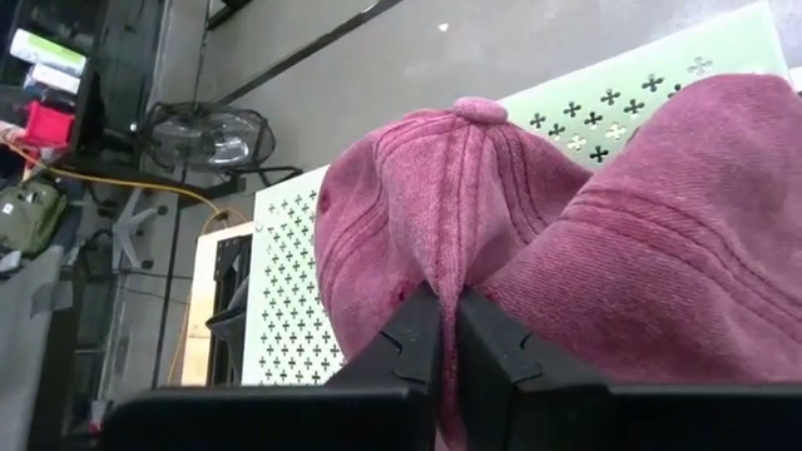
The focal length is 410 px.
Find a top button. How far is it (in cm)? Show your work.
Pixel: (480, 110)
Edge pixels: (455, 104), (506, 116)
Span in the image = √((506 − 455)² + (116 − 104)²) = 52 px
Physical span ≈ 1.7 cm
Depth = focal length × physical span ÷ span in the image = 410 × 1.7 ÷ 52 = 13.4 cm
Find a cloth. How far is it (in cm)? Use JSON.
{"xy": [639, 257], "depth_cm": 10.0}
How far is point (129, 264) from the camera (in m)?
2.880
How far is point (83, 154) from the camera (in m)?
1.952
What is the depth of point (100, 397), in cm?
277.4
